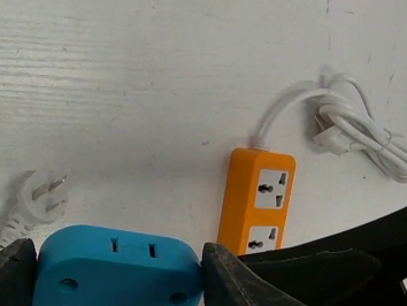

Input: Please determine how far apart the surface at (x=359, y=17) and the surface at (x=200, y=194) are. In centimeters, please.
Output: 24.6
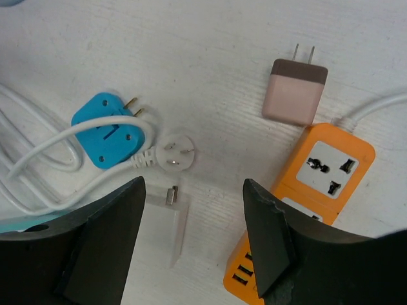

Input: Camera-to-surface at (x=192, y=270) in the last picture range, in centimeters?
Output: 24.9
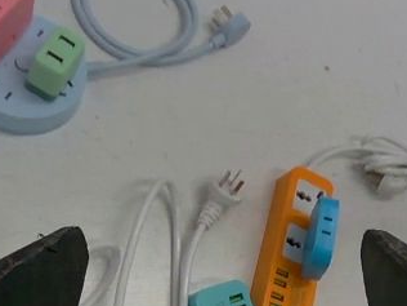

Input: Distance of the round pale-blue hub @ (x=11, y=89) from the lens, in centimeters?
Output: 41.2
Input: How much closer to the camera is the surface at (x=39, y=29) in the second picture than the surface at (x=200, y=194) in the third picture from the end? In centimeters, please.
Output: 12.5
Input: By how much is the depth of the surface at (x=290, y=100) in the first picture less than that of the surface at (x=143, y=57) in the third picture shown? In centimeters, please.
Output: 7.1
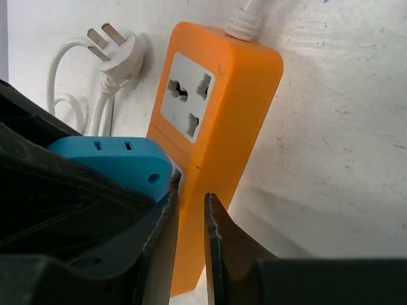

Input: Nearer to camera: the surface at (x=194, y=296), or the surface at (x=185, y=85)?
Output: surface at (x=185, y=85)
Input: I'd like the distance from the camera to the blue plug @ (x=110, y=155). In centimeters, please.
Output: 13.3
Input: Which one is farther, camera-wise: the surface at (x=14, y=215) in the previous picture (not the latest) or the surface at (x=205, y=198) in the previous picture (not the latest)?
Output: surface at (x=205, y=198) in the previous picture (not the latest)
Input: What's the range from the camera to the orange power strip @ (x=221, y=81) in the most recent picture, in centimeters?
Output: 13.9
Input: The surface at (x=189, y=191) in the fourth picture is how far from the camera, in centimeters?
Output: 16.1
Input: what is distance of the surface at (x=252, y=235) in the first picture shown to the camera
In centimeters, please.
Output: 39.4
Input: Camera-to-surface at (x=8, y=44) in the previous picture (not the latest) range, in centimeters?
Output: 41.1
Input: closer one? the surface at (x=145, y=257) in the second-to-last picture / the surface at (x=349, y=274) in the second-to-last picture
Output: surface at (x=145, y=257) in the second-to-last picture
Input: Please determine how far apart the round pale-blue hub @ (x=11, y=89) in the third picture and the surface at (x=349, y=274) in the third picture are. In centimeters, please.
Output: 35.7
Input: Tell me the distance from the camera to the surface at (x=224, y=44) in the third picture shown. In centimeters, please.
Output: 55.5
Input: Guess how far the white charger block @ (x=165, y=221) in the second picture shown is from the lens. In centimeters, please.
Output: 22.2
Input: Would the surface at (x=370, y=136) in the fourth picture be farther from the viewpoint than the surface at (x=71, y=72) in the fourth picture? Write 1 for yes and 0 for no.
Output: 0
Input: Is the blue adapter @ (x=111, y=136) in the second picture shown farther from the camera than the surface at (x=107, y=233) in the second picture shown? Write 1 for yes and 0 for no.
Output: 1
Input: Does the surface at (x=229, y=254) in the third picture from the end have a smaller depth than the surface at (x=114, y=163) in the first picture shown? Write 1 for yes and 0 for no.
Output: 1
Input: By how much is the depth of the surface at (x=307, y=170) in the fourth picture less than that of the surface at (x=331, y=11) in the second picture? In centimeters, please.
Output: 6.3
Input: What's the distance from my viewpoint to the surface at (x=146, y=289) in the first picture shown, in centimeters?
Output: 13.7
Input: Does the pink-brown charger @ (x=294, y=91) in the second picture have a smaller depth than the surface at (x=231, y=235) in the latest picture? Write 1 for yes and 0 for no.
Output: 0
